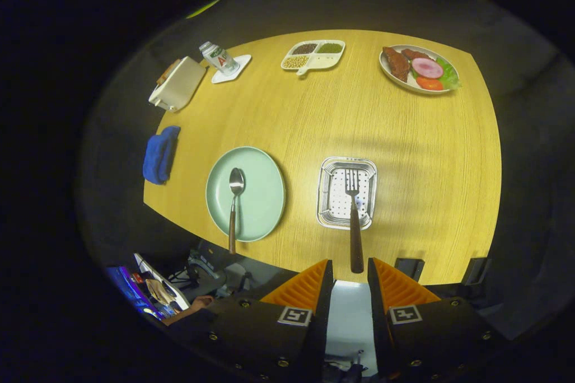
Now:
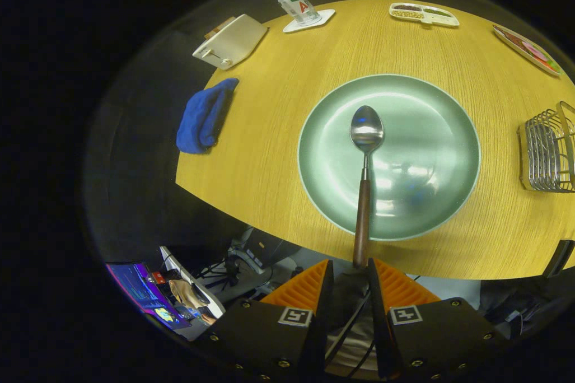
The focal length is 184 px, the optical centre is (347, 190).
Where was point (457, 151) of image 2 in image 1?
[280, 193]
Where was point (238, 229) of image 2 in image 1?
[194, 241]
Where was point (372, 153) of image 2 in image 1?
[240, 196]
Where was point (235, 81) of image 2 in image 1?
[178, 129]
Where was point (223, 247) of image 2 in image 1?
[184, 256]
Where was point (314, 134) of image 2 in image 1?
[214, 183]
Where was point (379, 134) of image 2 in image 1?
[241, 185]
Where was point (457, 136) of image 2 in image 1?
[280, 184]
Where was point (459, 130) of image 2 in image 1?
[281, 180]
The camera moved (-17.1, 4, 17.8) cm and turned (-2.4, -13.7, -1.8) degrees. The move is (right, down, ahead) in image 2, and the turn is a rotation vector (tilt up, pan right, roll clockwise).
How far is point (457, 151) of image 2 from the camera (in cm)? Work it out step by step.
In image 1: (280, 193)
Lens distortion: too large to triangulate
Estimated depth ≈ 18.0 cm
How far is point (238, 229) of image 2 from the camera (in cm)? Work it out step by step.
In image 1: (194, 241)
Lens distortion: too large to triangulate
Estimated depth ≈ 124.2 cm
